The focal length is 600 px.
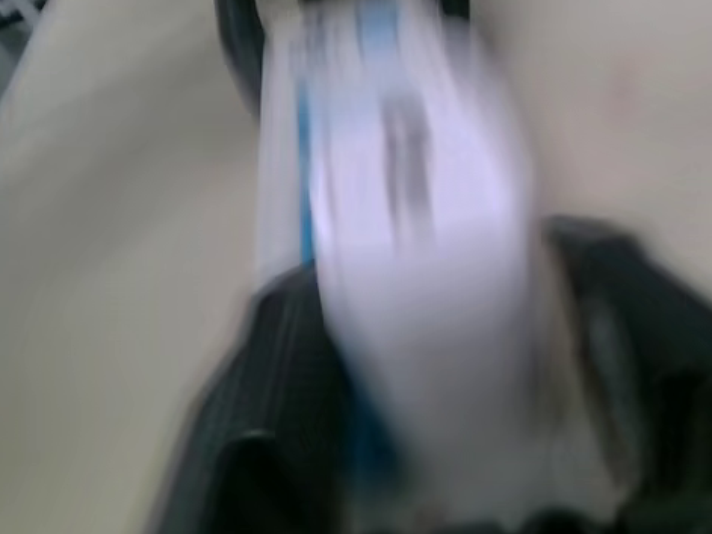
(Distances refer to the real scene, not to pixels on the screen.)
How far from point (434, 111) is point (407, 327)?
0.124ft

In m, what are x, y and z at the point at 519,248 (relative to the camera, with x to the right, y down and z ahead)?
(0.021, -0.002, 0.077)

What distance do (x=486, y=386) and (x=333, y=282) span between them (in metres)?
0.025

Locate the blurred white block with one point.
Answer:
(419, 325)

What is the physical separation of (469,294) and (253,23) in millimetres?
149

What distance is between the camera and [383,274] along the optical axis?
0.074 metres

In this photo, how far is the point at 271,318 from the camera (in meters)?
0.076

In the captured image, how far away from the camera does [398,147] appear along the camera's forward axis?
3.39 inches

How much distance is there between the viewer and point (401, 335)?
7.5 centimetres

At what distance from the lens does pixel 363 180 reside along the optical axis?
0.083m

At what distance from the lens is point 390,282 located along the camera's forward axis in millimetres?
74

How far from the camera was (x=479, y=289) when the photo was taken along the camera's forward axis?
0.247ft

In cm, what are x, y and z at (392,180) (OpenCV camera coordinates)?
(0.5, -1.2, 8.2)

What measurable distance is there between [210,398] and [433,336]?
0.027m

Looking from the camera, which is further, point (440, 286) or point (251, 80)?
point (251, 80)

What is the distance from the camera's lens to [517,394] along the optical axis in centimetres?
8.2

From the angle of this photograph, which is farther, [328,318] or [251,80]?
[251,80]

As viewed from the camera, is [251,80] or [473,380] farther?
[251,80]
